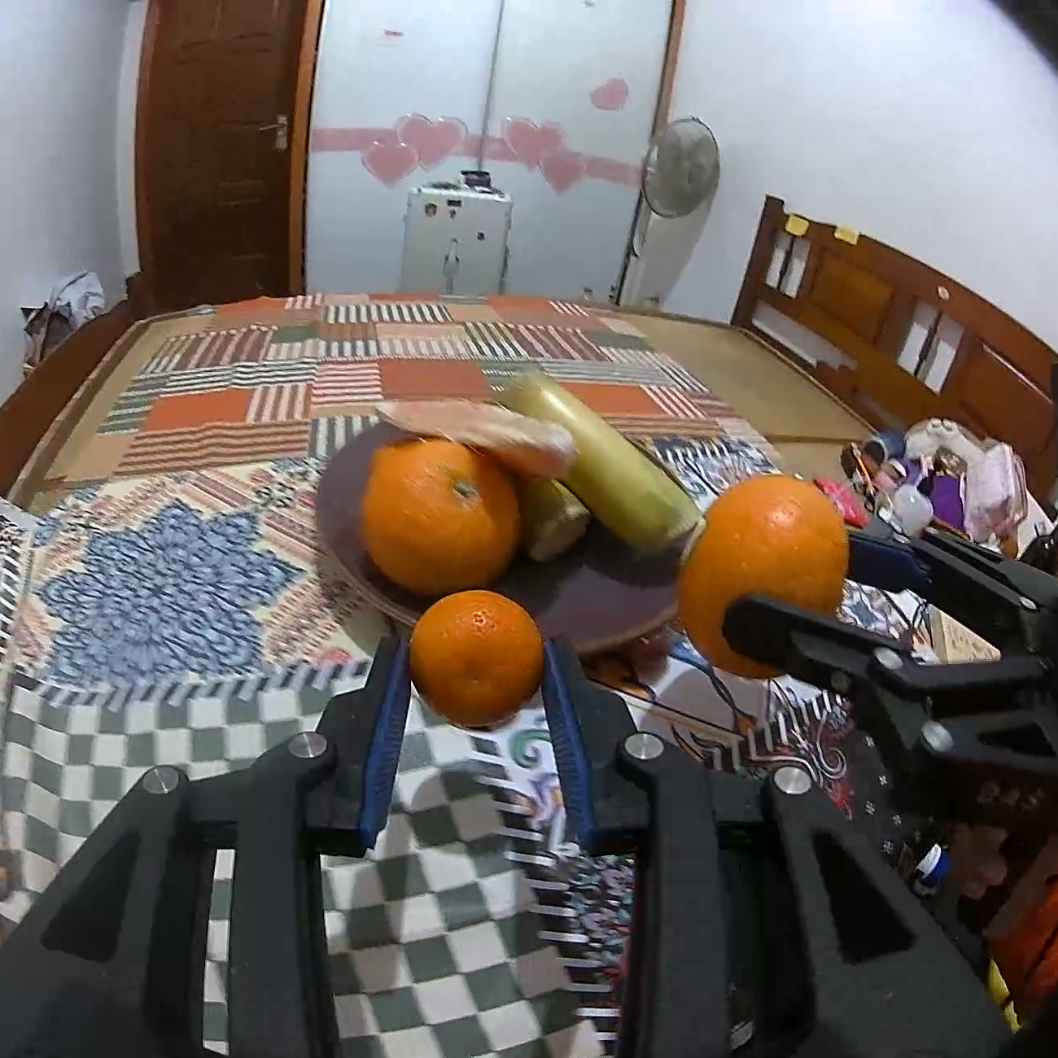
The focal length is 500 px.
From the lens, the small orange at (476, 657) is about 11.0 cm away.
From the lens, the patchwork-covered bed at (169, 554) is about 22.3 cm away.
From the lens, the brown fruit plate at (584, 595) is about 21.9 cm away.
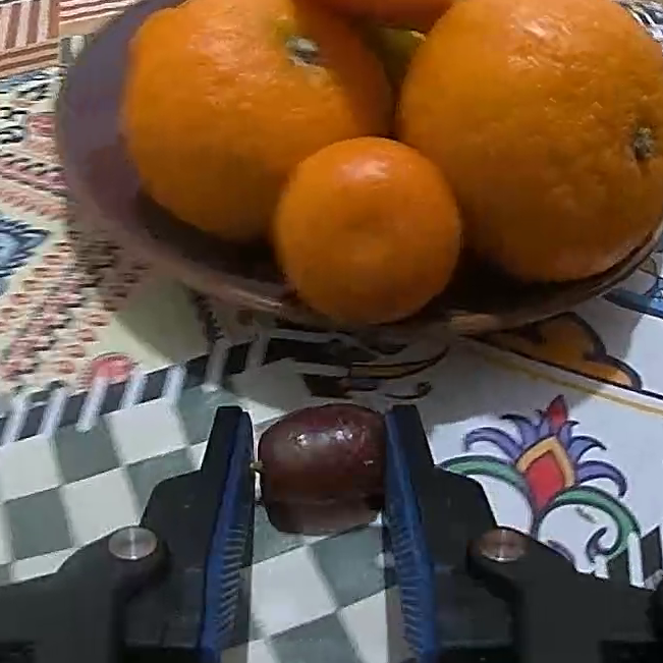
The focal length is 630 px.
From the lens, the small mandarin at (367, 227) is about 10.5 cm away.
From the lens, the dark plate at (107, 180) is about 15.3 cm away.
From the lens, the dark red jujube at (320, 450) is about 11.3 cm away.
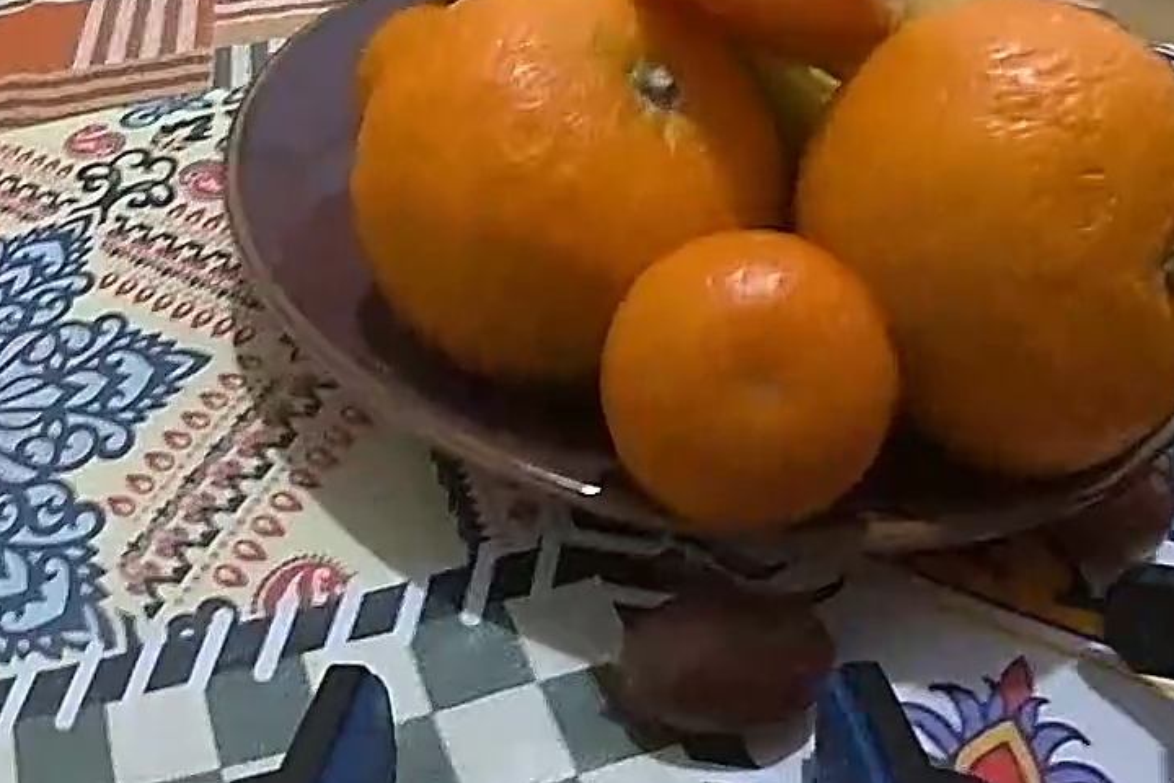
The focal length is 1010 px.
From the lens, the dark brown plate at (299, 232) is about 15.9 cm away.
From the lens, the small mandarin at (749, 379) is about 10.5 cm away.
